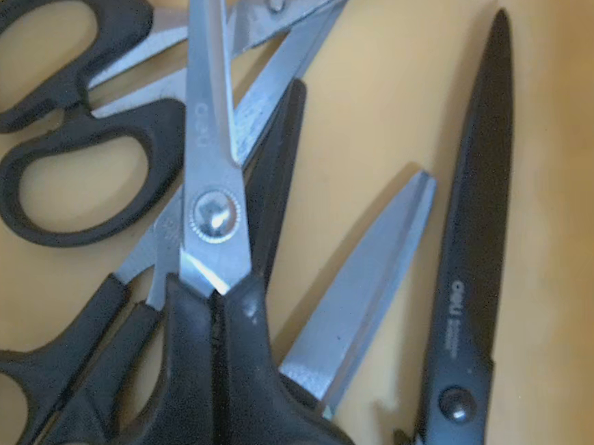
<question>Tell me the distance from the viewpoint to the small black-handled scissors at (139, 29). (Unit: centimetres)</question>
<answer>About 10.5 cm.</answer>
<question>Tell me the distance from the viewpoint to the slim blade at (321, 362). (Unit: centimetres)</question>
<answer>About 10.6 cm.</answer>
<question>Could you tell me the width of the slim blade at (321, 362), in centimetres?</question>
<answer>About 1.3 cm.</answer>
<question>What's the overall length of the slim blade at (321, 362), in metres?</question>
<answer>About 0.054 m.</answer>
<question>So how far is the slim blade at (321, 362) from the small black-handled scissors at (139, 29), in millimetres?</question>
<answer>About 83 mm.</answer>
